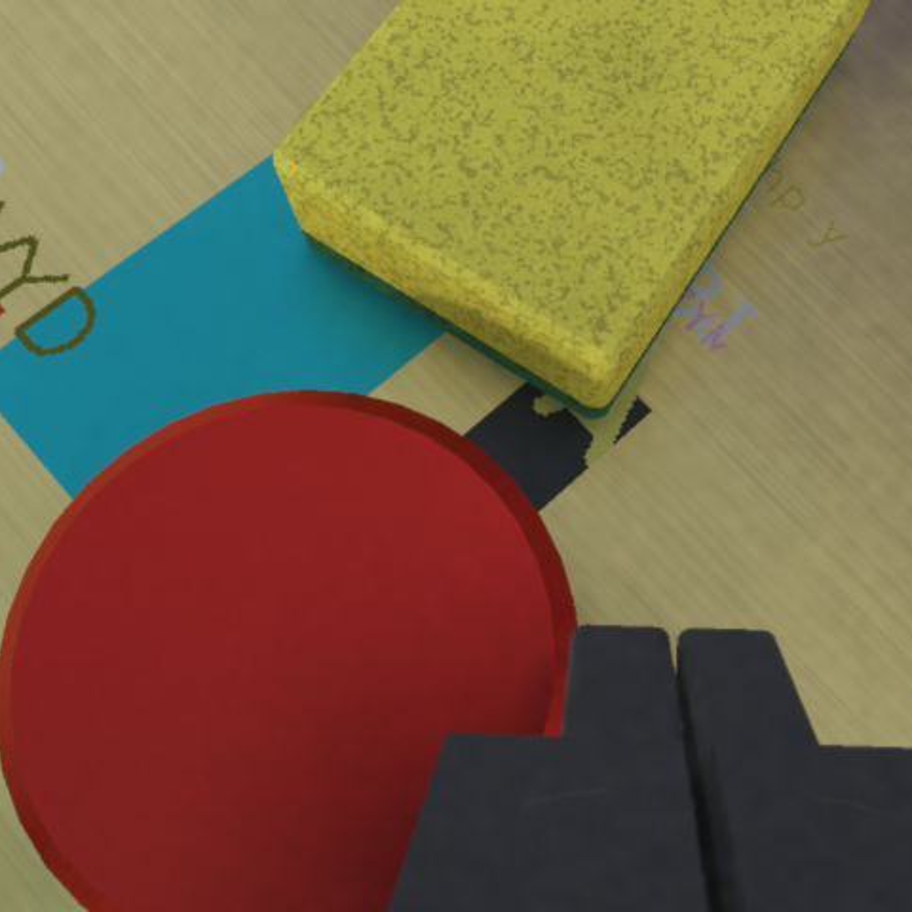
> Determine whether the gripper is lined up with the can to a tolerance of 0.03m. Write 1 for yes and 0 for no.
0
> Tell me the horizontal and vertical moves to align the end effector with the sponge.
0.018m to the left, 0.071m up
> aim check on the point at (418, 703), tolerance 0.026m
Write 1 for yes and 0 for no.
0
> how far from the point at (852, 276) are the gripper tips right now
0.108m
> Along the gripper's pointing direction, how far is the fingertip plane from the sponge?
0.054m
